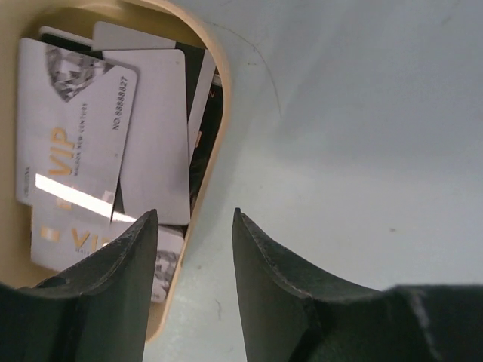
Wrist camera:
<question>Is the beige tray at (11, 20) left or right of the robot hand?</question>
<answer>Left.</answer>
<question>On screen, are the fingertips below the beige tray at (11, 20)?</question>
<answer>Yes.</answer>
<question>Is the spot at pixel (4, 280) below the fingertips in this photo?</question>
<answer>Yes.</answer>
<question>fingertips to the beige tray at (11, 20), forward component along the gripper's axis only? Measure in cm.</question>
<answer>Approximately 5.0 centimetres.</answer>
